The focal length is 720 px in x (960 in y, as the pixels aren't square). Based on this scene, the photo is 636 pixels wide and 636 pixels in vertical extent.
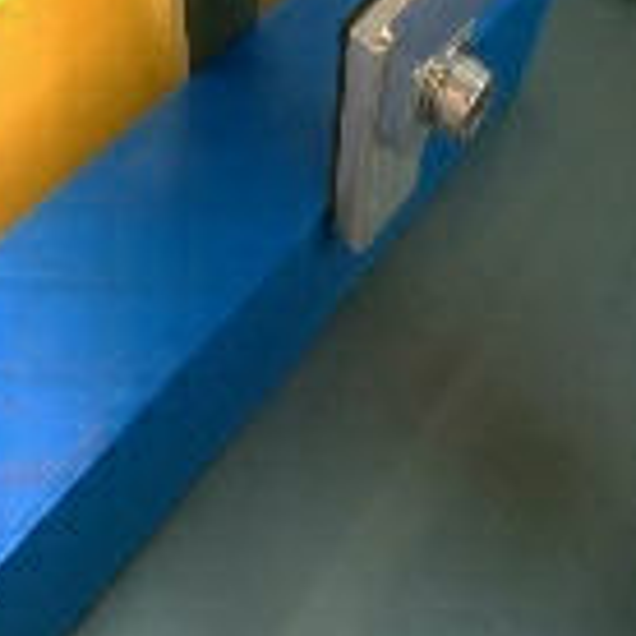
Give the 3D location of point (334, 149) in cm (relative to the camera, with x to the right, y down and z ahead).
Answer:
(0.3, -2.4, 13.9)

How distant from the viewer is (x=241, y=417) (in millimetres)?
156

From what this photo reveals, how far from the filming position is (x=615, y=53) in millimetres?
227

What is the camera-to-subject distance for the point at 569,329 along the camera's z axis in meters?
0.18

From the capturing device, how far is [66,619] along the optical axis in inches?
5.23

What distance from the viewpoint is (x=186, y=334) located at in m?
0.13

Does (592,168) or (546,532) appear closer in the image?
(546,532)

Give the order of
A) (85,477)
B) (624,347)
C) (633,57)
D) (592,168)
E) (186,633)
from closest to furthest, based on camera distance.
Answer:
(85,477) < (186,633) < (624,347) < (592,168) < (633,57)

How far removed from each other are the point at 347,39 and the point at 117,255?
52mm

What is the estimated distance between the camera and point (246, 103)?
157mm

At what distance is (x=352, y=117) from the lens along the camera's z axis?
0.13 m

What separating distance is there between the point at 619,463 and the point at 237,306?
0.09 metres

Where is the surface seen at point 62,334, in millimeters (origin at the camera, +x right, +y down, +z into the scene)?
(-46, 2, 125)

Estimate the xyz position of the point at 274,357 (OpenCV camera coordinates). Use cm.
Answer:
(-1.0, 0.6, 15.9)

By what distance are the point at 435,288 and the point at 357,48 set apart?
70mm

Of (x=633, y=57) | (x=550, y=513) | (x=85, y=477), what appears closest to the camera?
(x=85, y=477)

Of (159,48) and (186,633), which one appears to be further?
(159,48)

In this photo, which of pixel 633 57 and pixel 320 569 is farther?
pixel 633 57

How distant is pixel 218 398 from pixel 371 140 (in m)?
0.05

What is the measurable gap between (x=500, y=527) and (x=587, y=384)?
0.04m

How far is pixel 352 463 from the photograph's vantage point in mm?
157

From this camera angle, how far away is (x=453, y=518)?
155 millimetres

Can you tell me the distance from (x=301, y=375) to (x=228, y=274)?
0.117ft
